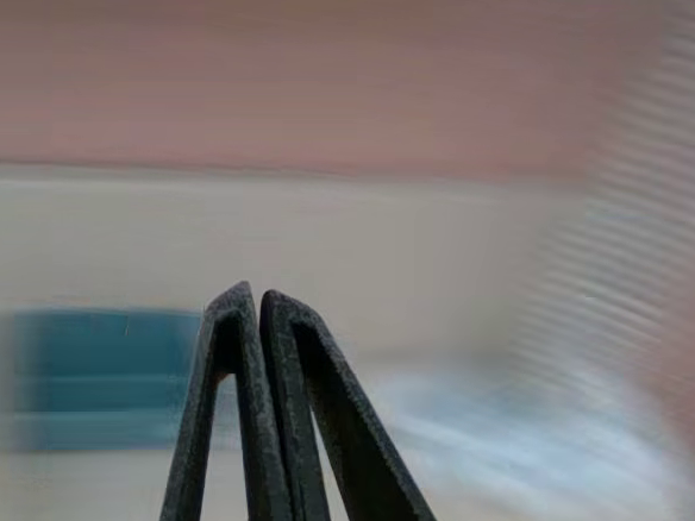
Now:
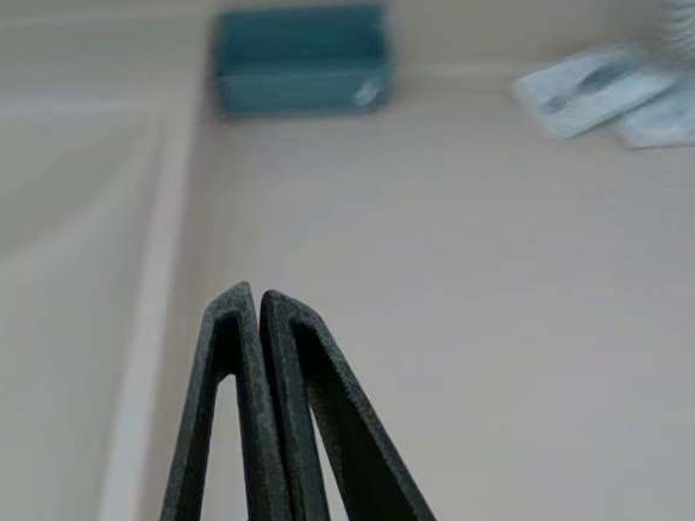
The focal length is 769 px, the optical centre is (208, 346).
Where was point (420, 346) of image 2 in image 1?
out of view
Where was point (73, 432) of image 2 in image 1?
out of view
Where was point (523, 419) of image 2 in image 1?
out of view
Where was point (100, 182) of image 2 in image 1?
out of view
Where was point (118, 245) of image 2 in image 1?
out of view
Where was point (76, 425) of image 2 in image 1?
out of view
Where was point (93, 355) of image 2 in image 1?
out of view
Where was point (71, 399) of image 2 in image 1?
out of view
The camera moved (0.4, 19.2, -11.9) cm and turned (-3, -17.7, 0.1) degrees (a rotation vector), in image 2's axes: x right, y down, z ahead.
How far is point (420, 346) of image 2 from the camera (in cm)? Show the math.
Same point in image 1: out of view, so can't triangulate
Depth by eye ≈ 41.0 cm
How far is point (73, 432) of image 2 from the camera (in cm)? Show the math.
Same point in image 1: out of view, so can't triangulate
Depth by eye ≈ 42.6 cm
